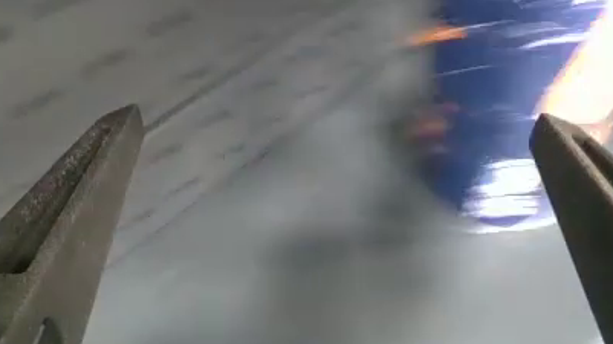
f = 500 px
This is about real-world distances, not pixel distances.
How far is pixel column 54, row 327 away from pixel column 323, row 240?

5.3in

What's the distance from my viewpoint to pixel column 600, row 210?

3.9in

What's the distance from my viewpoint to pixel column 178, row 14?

6.4in

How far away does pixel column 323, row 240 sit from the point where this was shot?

8.2in

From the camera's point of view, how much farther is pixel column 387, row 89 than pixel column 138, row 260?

1.6in

